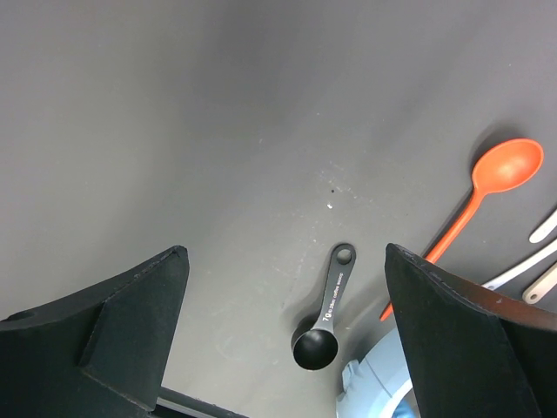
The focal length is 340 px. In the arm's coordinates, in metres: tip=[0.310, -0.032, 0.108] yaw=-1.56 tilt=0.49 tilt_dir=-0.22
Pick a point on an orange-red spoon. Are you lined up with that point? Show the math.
Orange-red spoon: at (511, 163)
Going straight down, the gripper lands at: (269, 186)
Error right in the image ≈ 0.163 m
Error up in the image ≈ 0.015 m
Image right, in the arm's axes = (cos(yaw), sin(yaw)) = (cos(-1.56), sin(-1.56)) = (0.011, -1.000)
Image up, in the arm's axes = (-sin(yaw), cos(yaw)) = (1.000, 0.011)
Move = error right · image right + error up · image up = 0.163 · (0.011, -1.000) + 0.015 · (1.000, 0.011) = (0.017, -0.163) m
Target = tip + move = (0.310, -0.032) + (0.017, -0.163) = (0.327, -0.195) m
Length of the move = √(0.017² + (-0.163)²) = 0.164 m
Lined up (within 0.02 m)? 0.164 ≥ 0.02, so no
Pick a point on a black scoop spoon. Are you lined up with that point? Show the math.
Black scoop spoon: at (316, 347)
Going straight down, the gripper lands at: (269, 186)
Error right in the image ≈ 0.035 m
Error up in the image ≈ -0.138 m
Image right, in the arm's axes = (cos(yaw), sin(yaw)) = (cos(-1.56), sin(-1.56)) = (0.011, -1.000)
Image up, in the arm's axes = (-sin(yaw), cos(yaw)) = (1.000, 0.011)
Move = error right · image right + error up · image up = 0.035 · (0.011, -1.000) + (-0.138) · (1.000, 0.011) = (-0.138, -0.037) m
Target = tip + move = (0.310, -0.032) + (-0.138, -0.037) = (0.172, -0.069) m
Length of the move = √((-0.138)² + (-0.037)²) = 0.143 m
Lined up (within 0.02 m)? 0.143 ≥ 0.02, so no
